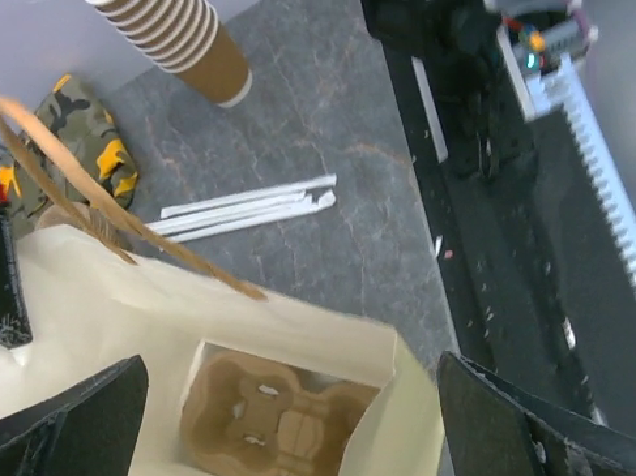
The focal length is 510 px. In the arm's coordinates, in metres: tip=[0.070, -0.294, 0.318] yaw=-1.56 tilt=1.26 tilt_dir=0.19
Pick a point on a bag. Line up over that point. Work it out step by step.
Bag: pixel (84, 303)
Spot straight below the gripper: (487, 439)
Gap right in the picture ~ -0.184 m
Gap up in the picture ~ 0.072 m
Picture right, in the arm's axes = (cos(yaw), sin(yaw)) = (cos(-1.56), sin(-1.56)) = (0.011, -1.000)
Picture up, in the arm's axes = (-sin(yaw), cos(yaw)) = (1.000, 0.011)
Move = gap right * picture right + gap up * picture up = -0.184 * (0.011, -1.000) + 0.072 * (1.000, 0.011) = (0.070, 0.185) m
New position = tip + move = (0.070, -0.294) + (0.070, 0.185) = (0.140, -0.109) m
Length of the move = sqrt(0.070**2 + 0.185**2) = 0.198 m
Lined up before moving (within 0.02 m)? 0.198 >= 0.02, so no
